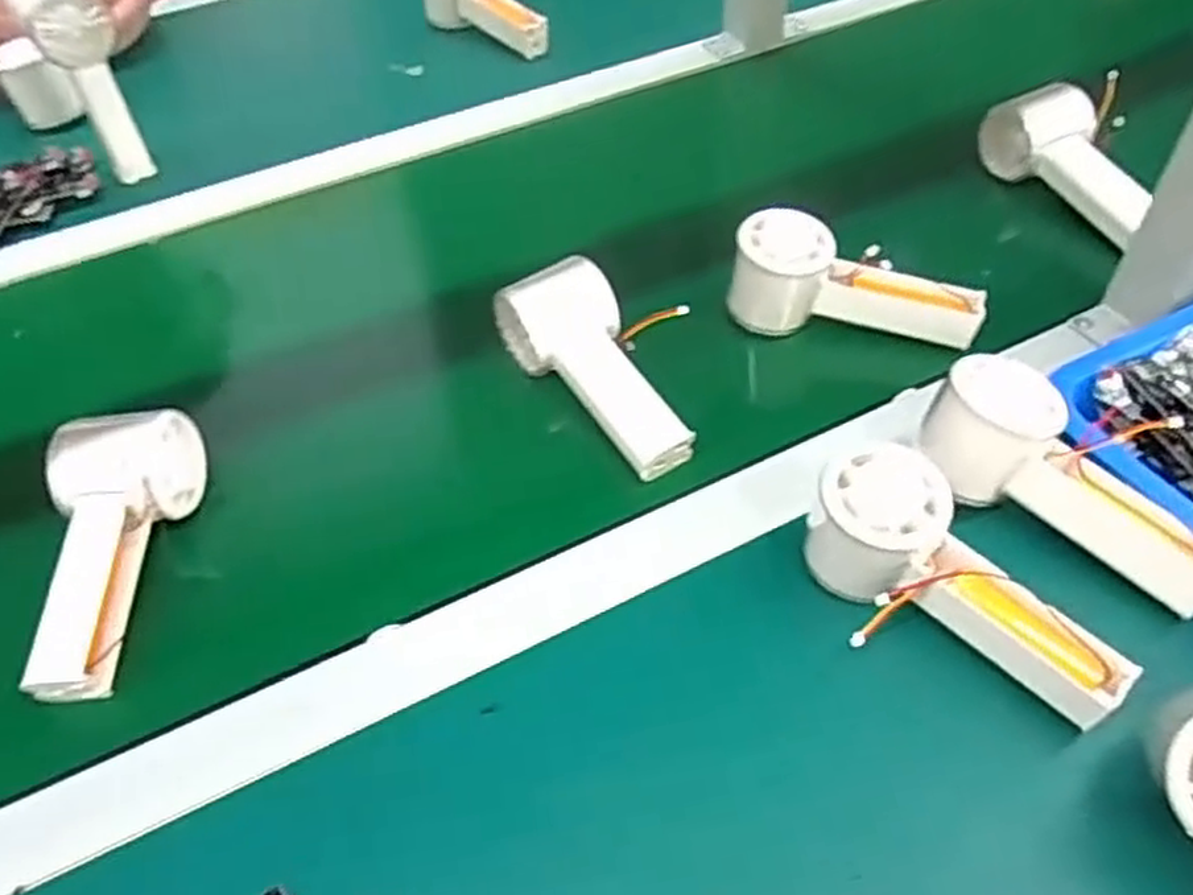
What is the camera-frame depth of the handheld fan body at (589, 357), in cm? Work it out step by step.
Opposite edges: (535, 272), (653, 481)
True size parallel to the image plane ≈ 13.9 cm
Size in pixels = √((653 - 535)² + (481 - 272)²) = 240 px
Focal length ≈ 910 px
Depth = focal length · true size / size in pixels = 910 · 13.9 / 240 = 52.7 cm
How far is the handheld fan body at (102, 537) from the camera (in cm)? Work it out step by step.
Opposite edges: (132, 412), (100, 698)
True size parallel to the image plane ≈ 14.6 cm
Size in pixels = √((132 - 100)² + (698 - 412)²) = 288 px
Depth = focal length · true size / size in pixels = 910 · 14.6 / 288 = 46.1 cm
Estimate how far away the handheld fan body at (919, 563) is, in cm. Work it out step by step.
Opposite edges: (825, 465), (1091, 729)
True size parallel to the image plane ≈ 17.0 cm
Size in pixels = √((1091 - 825)² + (729 - 465)²) = 375 px
Depth = focal length · true size / size in pixels = 910 · 17.0 / 375 = 41.3 cm
